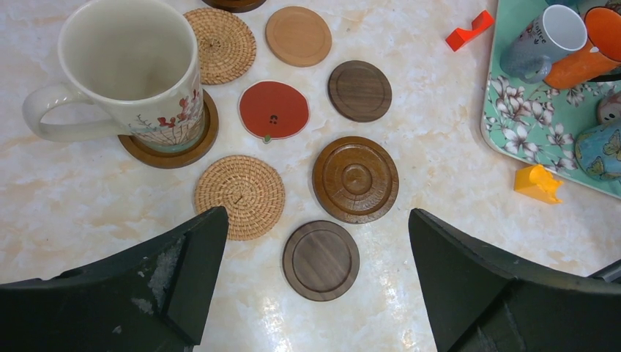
(1) For alignment with the cream mug seen at <128, 47>, is a rightward move of the end effector required?
Solution: No
(2) lateral offset of the brown coaster seen at <322, 256> from the gripper fingers? Roughly is fine.
Solution: Right by 8 mm
(3) How far does the arm still need to advance before the fingertips are even with the brown coaster seen at <322, 256>? Roughly is fine.
Solution: 83 mm
(4) What distance is the cream mug seen at <128, 47> from the camera at? Roughly is fine.
Solution: 273 mm
